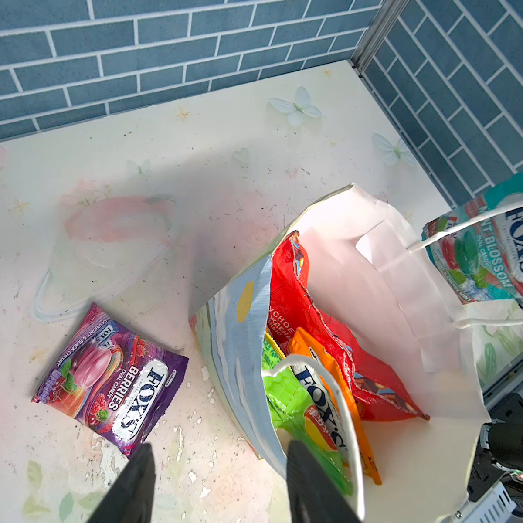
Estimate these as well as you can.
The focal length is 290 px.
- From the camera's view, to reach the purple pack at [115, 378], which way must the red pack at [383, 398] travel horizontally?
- left
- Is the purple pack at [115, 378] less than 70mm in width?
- no
